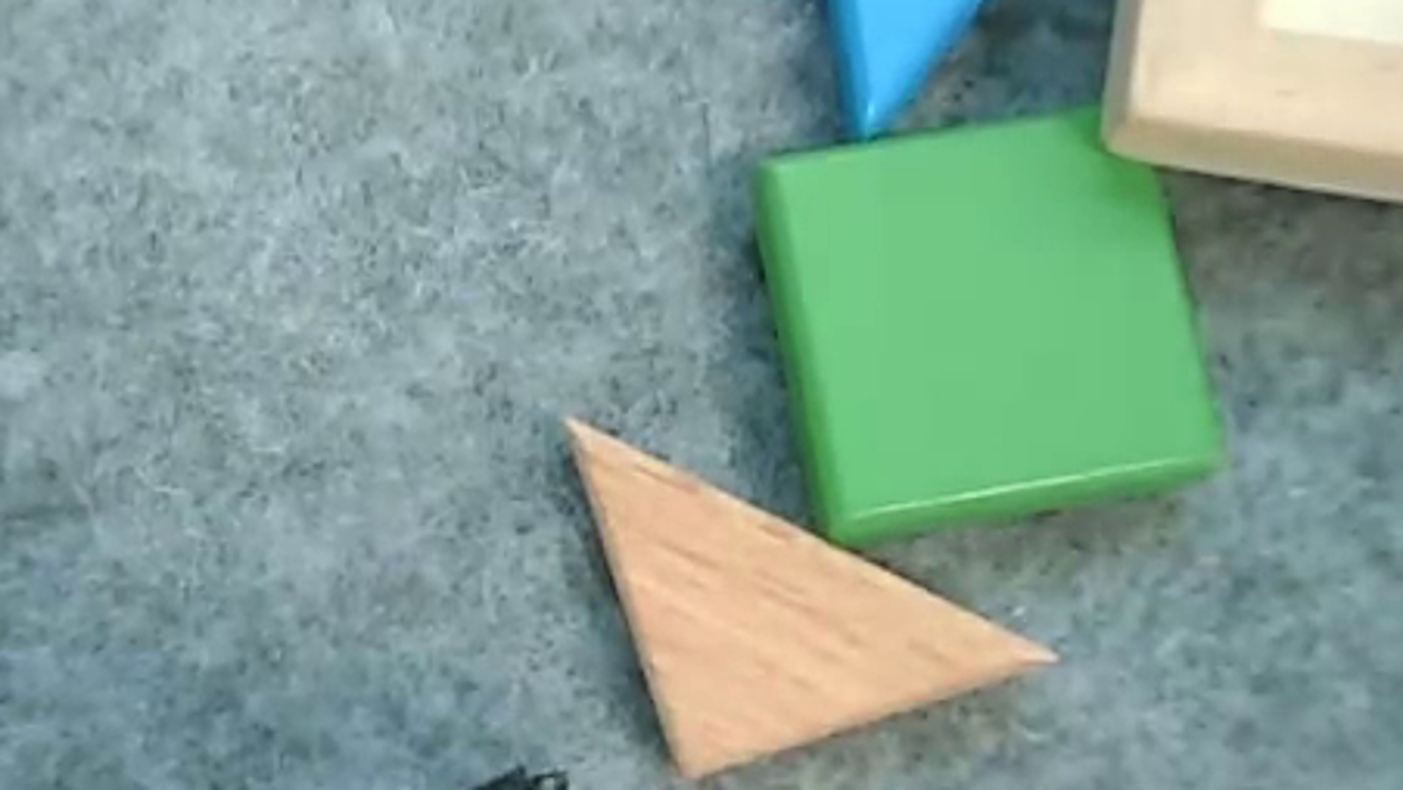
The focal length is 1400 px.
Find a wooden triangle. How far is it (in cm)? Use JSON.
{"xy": [776, 639], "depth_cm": 12.6}
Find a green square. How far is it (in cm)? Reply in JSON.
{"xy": [984, 306], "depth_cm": 12.6}
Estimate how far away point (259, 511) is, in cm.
13.8
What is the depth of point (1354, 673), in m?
0.13
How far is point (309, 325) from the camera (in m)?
0.14
